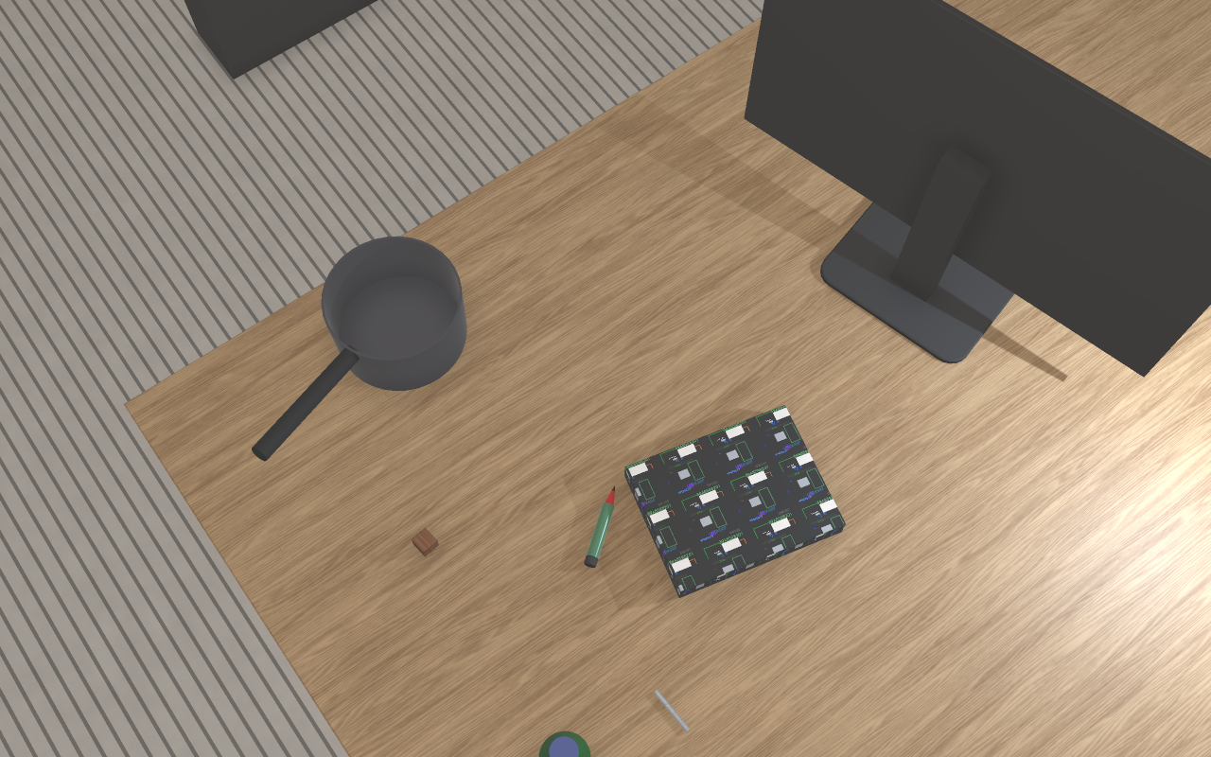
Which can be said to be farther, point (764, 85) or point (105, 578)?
point (105, 578)

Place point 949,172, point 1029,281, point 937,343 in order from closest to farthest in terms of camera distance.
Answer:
1. point 949,172
2. point 1029,281
3. point 937,343

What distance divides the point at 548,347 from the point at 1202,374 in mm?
827

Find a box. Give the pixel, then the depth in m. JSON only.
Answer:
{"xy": [733, 501], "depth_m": 1.533}

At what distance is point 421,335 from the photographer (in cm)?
165.3

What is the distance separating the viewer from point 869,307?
166.7cm

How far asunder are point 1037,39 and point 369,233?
1362 mm

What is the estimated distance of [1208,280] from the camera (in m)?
1.341

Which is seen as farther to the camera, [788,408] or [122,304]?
[122,304]

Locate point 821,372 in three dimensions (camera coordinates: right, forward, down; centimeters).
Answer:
(27.3, 163.9, -0.8)

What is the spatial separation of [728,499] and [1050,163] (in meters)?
0.518

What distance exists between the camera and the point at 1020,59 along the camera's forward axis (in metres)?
1.285

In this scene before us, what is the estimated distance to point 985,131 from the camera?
1.396 metres

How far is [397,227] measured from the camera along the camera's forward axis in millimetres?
2649

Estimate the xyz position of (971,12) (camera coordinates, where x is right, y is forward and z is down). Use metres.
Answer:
(0.529, 1.880, -0.529)

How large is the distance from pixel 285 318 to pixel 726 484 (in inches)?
23.72

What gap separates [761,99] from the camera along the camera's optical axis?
1.626m

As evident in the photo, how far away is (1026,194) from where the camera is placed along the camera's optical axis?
4.689 ft
